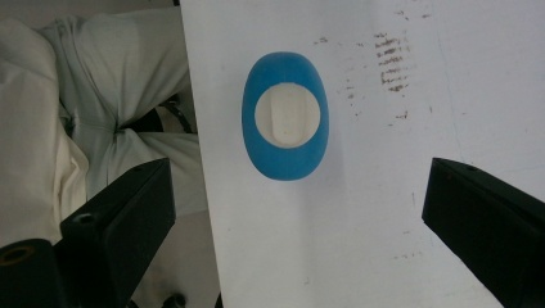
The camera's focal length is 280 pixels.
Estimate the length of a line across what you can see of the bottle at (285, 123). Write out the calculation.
True span ≈ 7.6 cm
Endpoints: (285, 53), (285, 180)
Apparent span = 180 - 53 = 127 px
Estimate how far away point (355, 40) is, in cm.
33.1
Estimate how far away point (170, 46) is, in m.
0.469
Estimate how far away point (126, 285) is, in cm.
6.7
